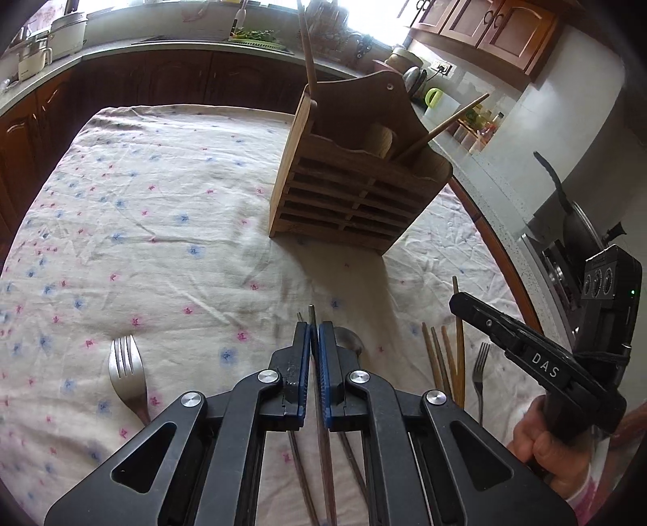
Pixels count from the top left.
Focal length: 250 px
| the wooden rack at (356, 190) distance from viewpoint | 21.3 cm |
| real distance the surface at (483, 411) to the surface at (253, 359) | 27.6 cm |
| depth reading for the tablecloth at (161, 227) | 20.8 cm |
